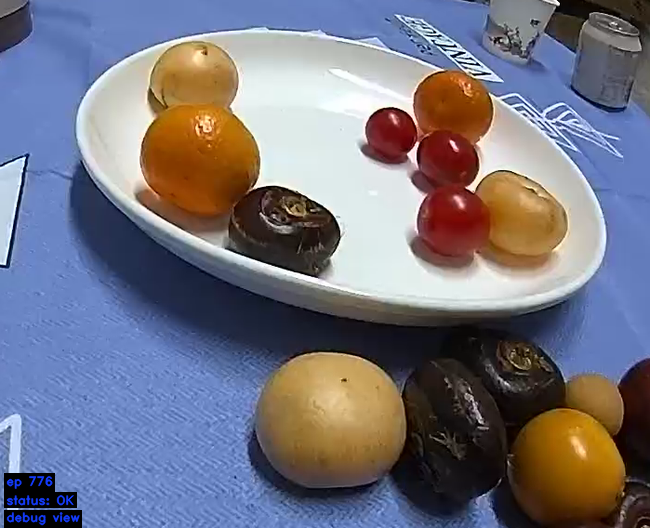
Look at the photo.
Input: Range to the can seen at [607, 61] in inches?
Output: approximately 20.0 in
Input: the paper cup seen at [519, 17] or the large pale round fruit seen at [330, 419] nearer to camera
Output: the large pale round fruit
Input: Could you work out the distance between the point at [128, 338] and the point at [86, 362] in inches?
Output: approximately 0.7 in
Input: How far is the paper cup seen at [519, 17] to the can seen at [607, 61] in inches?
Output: approximately 3.9 in
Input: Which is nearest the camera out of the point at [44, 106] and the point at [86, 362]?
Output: the point at [86, 362]
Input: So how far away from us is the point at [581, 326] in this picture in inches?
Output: approximately 10.0 in
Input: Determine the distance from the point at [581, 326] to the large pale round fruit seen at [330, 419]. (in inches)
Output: approximately 6.3 in
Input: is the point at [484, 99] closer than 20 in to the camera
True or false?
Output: true
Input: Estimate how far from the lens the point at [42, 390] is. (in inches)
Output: approximately 6.6 in
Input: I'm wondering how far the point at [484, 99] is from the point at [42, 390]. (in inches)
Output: approximately 10.8 in
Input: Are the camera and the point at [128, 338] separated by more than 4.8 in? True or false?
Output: true
